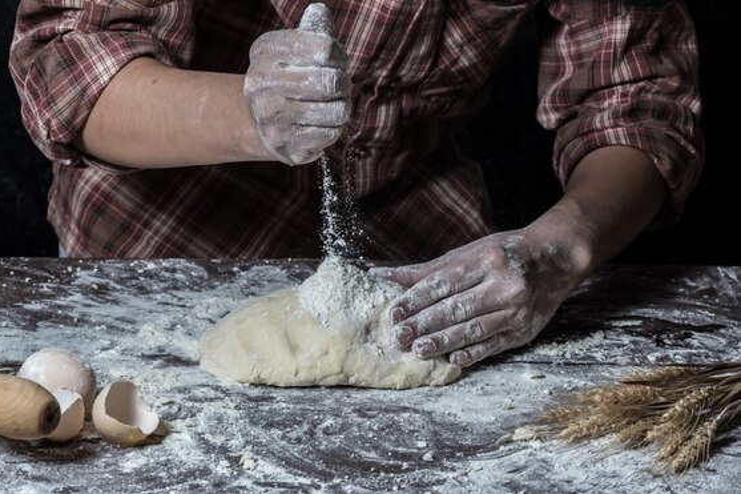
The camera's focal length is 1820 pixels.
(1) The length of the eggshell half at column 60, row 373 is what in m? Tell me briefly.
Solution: The physical length of the eggshell half at column 60, row 373 comes to roughly 0.06 meters.
